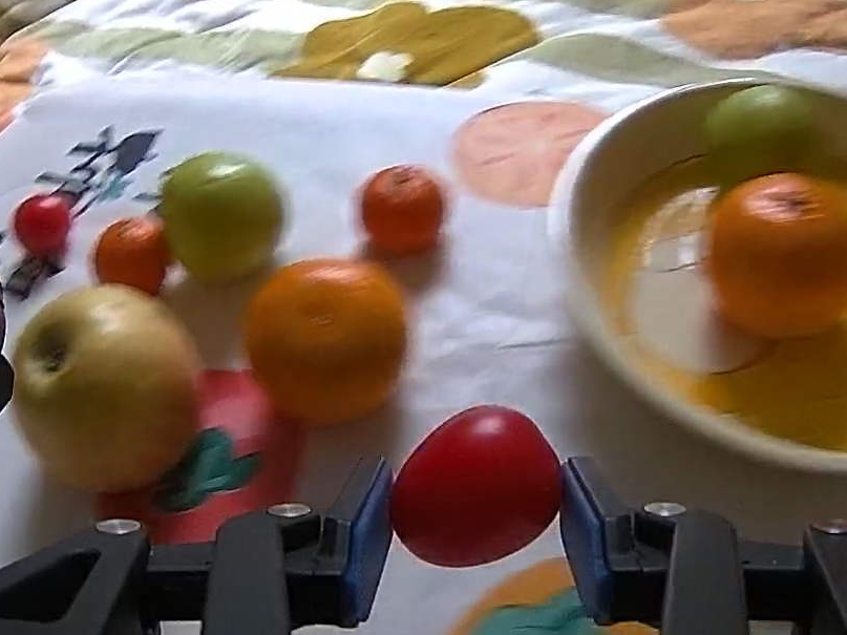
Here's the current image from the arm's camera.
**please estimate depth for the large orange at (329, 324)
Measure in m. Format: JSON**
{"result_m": 0.249}

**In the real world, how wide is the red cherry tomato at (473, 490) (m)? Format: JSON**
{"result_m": 0.030}

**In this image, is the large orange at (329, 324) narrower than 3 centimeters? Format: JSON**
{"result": false}

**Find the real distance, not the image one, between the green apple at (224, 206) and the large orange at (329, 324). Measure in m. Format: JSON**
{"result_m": 0.083}

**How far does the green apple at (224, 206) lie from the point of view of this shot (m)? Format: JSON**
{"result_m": 0.297}

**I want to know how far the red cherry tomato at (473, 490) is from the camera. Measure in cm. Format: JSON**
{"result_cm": 12.3}

